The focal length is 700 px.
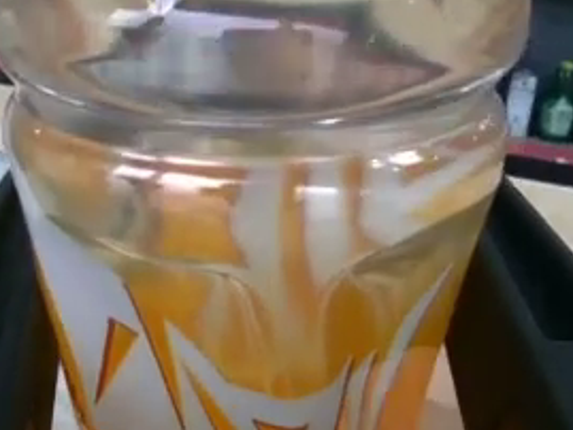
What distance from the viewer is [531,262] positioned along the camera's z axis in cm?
10.1

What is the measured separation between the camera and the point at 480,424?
0.100 metres

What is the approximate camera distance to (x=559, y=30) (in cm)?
191.1

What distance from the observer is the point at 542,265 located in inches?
3.91

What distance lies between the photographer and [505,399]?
0.091 meters

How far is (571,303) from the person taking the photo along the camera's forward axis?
0.310ft

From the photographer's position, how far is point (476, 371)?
10.1 cm

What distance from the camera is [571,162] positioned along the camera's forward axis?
5.941 ft
